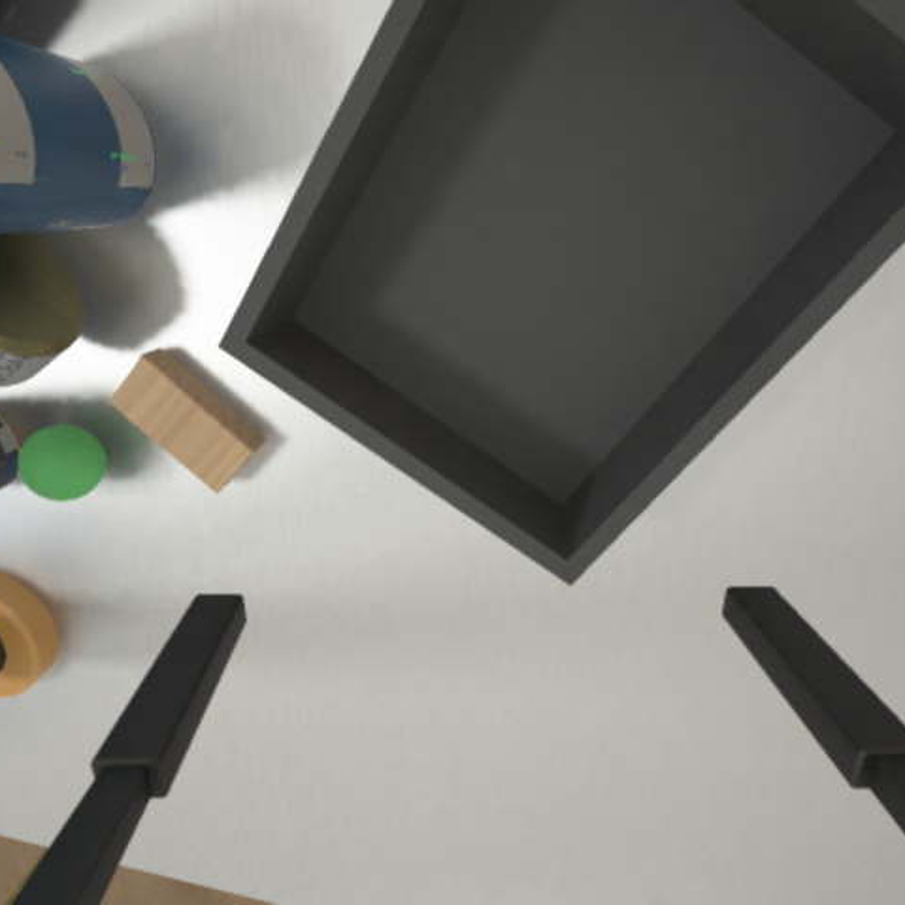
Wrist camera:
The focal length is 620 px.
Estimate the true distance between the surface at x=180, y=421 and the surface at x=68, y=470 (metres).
0.061
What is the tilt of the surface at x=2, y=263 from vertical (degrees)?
0
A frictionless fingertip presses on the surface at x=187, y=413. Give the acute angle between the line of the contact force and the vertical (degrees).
1
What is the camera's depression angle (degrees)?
67
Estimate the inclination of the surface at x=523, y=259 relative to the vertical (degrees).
90
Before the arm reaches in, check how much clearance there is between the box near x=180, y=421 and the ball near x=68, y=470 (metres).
0.026
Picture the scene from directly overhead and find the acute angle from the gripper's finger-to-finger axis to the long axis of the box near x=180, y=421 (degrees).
43
